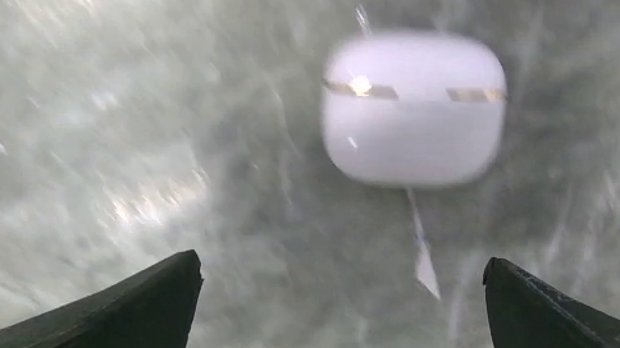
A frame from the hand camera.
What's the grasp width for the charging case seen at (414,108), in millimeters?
54
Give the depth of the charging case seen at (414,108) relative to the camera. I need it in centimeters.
14
